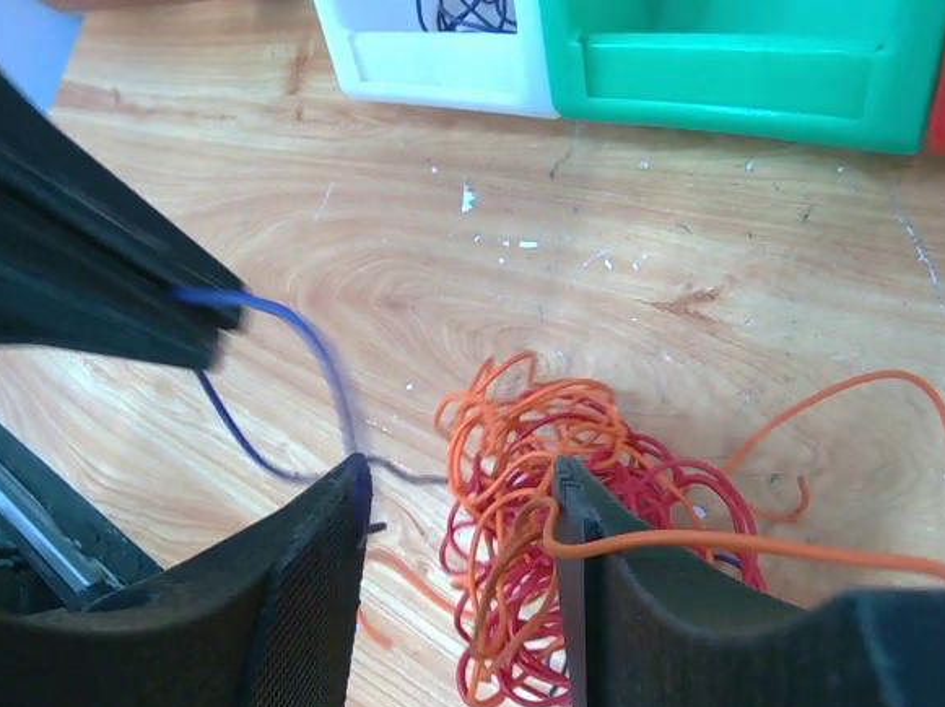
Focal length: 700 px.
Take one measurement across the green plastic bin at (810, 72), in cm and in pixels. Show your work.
Physical span: about 11.8 cm
Edge pixels: (550, 76), (936, 76)
Span in the image = 936 - 550 = 386 px
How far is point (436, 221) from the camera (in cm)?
31.6
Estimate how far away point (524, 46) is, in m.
0.246
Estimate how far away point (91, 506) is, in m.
0.430
